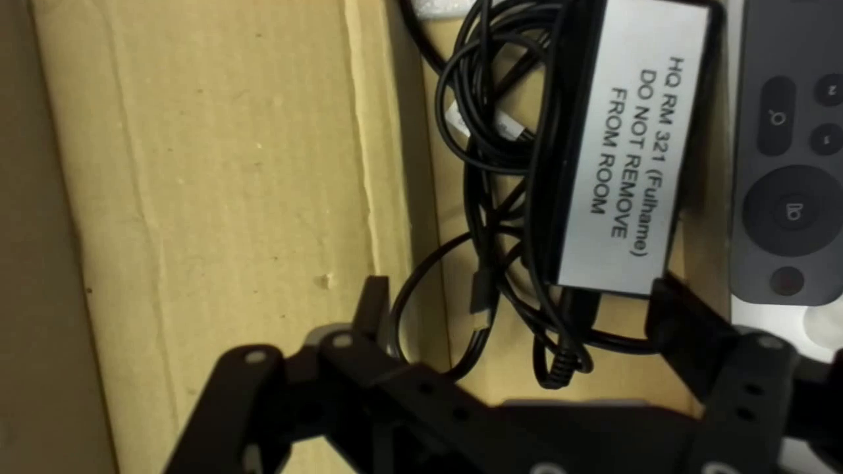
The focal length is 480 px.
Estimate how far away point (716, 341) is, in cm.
12.5
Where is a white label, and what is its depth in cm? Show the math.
Location: (654, 28)
Opposite edges: (583, 137), (683, 154)
Span in the image = √((683 − 583)² + (154 − 137)²) = 101 px
Physical span ≈ 3.4 cm
Depth = focal length × physical span ÷ span in the image = 480 × 3.4 ÷ 101 = 16.2 cm
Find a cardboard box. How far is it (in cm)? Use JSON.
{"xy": [259, 162], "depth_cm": 18.1}
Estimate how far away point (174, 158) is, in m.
0.17
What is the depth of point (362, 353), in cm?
11.1
